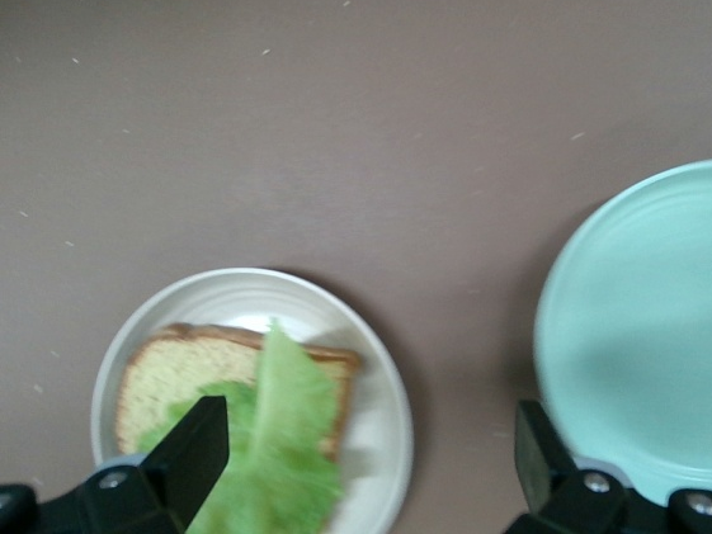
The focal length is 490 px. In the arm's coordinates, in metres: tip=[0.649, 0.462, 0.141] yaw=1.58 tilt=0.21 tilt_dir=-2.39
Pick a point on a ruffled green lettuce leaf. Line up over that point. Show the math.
Ruffled green lettuce leaf: at (286, 434)
Going straight down, the gripper lands at: (422, 336)
Offset right in the image ≈ -0.068 m
Offset up in the image ≈ -0.045 m
Image right, in the arm's axes = (cos(yaw), sin(yaw)) = (cos(1.58), sin(1.58)) = (-0.009, 1.000)
Image up, in the arm's axes = (-sin(yaw), cos(yaw)) = (-1.000, -0.009)
Move = offset right · image right + offset up · image up = -0.068 · (-0.009, 1.000) + (-0.045) · (-1.000, -0.009) = (0.046, -0.068) m
Goal = tip + move = (0.649, 0.462) + (0.046, -0.068) = (0.695, 0.394) m
Distance to move = √(0.046² + (-0.068)²) = 0.082 m
Lined up before moving (within 0.02 m)? 0.082 ≥ 0.02, so no
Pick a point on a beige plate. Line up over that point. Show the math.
Beige plate: at (381, 415)
Going straight down, the gripper lands at: (422, 336)
Offset right in the image ≈ -0.024 m
Offset up in the image ≈ -0.047 m
Image right, in the arm's axes = (cos(yaw), sin(yaw)) = (cos(1.58), sin(1.58)) = (-0.009, 1.000)
Image up, in the arm's axes = (-sin(yaw), cos(yaw)) = (-1.000, -0.009)
Move = offset right · image right + offset up · image up = -0.024 · (-0.009, 1.000) + (-0.047) · (-1.000, -0.009) = (0.047, -0.024) m
Goal = tip + move = (0.649, 0.462) + (0.047, -0.024) = (0.696, 0.438) m
Distance to move = √(0.047² + (-0.024)²) = 0.053 m
Lined up before moving (within 0.02 m)? 0.053 ≥ 0.02, so no
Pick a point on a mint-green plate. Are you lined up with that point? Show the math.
Mint-green plate: at (685, 331)
Going straight down, the gripper lands at: (422, 336)
Offset right in the image ≈ 0.153 m
Offset up in the image ≈ 0.005 m
Image right, in the arm's axes = (cos(yaw), sin(yaw)) = (cos(1.58), sin(1.58)) = (-0.009, 1.000)
Image up, in the arm's axes = (-sin(yaw), cos(yaw)) = (-1.000, -0.009)
Move = offset right · image right + offset up · image up = 0.153 · (-0.009, 1.000) + 0.005 · (-1.000, -0.009) = (-0.006, 0.153) m
Goal = tip + move = (0.649, 0.462) + (-0.006, 0.153) = (0.643, 0.615) m
Distance to move = √((-0.006)² + 0.153²) = 0.153 m
Lined up (within 0.02 m)? 0.153 ≥ 0.02, so no
